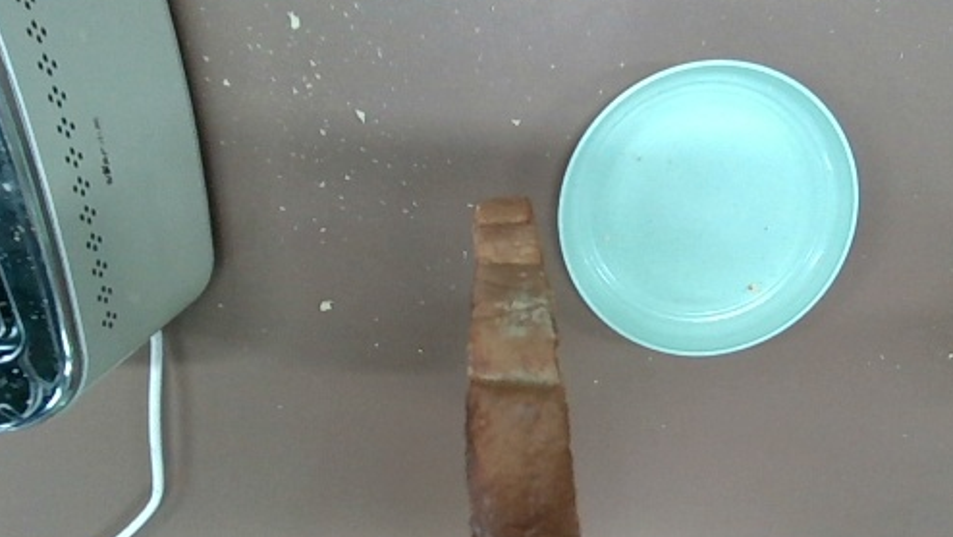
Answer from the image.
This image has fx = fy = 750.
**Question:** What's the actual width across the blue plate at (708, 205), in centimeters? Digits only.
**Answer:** 19.7

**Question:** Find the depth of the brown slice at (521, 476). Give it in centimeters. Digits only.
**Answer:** 11.4

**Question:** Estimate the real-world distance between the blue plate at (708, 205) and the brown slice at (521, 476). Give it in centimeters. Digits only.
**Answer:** 41.4

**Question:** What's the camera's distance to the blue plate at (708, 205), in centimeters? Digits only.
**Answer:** 50.5

